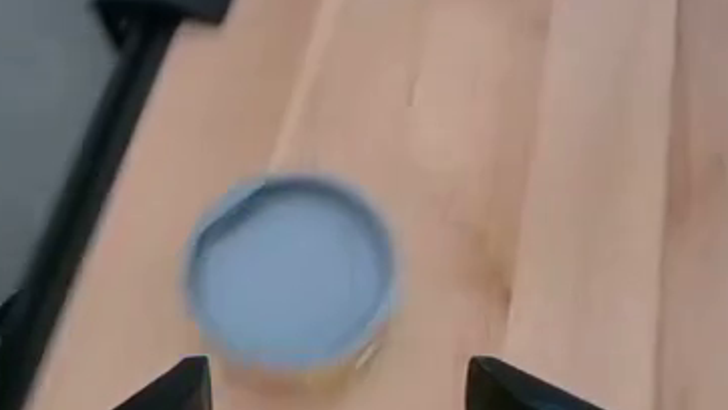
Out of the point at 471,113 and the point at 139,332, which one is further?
the point at 471,113

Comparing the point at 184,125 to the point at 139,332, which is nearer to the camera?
the point at 139,332

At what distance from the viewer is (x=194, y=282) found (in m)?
0.210

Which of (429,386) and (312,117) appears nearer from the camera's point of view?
(429,386)

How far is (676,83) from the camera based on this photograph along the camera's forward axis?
26.1cm

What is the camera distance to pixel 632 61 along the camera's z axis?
0.266 meters

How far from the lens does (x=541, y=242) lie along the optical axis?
23.0 cm

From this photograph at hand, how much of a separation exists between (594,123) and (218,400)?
16.7cm

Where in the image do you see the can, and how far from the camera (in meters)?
(290, 280), 0.214 meters

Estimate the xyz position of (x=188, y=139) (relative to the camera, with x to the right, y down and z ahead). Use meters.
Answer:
(-0.068, -0.025, 0.250)

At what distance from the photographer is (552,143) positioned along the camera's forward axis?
249mm

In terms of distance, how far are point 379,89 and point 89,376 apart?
150 mm

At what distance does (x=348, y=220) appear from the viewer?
0.224 meters

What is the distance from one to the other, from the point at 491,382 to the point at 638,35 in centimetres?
21.5

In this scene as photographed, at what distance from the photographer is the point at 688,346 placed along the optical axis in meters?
0.213

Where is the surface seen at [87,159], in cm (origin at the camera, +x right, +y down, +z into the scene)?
(-10.7, -1.8, 24.5)

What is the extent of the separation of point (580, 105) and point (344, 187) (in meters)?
0.097

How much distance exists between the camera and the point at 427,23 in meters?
0.276
